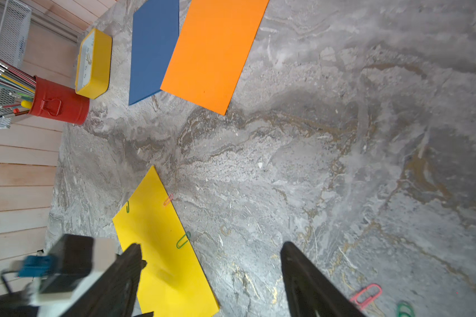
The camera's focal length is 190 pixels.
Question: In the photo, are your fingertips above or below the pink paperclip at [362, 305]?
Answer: The fingertips appear above the pink paperclip at [362, 305] in the photo.

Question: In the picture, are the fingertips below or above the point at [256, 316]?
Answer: In the picture, the fingertips are above the point at [256, 316].

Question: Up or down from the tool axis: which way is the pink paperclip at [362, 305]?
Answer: For pointing at the pink paperclip at [362, 305], the required vertical shift in the end effector's frame is down.

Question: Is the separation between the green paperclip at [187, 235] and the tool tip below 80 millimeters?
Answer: no

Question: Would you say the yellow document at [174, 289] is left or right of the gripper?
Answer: Confirmed: left.

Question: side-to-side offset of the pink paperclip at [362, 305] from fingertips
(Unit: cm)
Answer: 11.9 centimeters right.

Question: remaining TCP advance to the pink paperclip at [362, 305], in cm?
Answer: 1.9 centimeters from the fingertips.

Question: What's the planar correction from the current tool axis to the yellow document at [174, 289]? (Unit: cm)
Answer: To line the gripper up with the yellow document at [174, 289] in its own frame, it should move 5.6 centimeters left and 20.1 centimeters down.

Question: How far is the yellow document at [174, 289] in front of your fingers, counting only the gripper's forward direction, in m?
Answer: About 0.091 meters along the axis.

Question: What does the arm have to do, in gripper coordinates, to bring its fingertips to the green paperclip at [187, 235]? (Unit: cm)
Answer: Move the gripper 3.8 centimeters left, 13.5 centimeters down and 12.3 centimeters forward.

